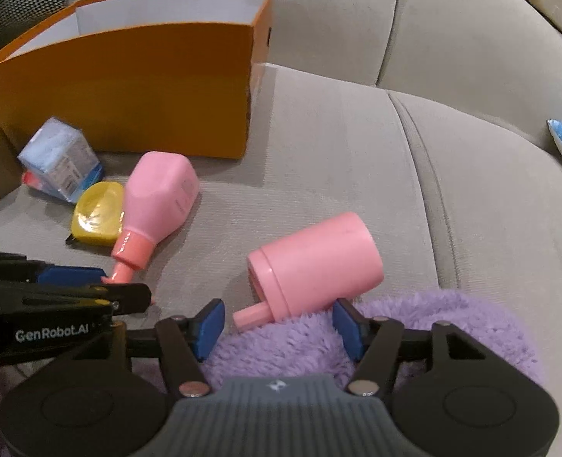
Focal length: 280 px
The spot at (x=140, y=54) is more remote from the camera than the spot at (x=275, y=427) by 11.5 cm.
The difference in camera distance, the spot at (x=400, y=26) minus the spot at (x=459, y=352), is 27.6 cm.
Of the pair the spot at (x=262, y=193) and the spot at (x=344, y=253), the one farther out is the spot at (x=262, y=193).
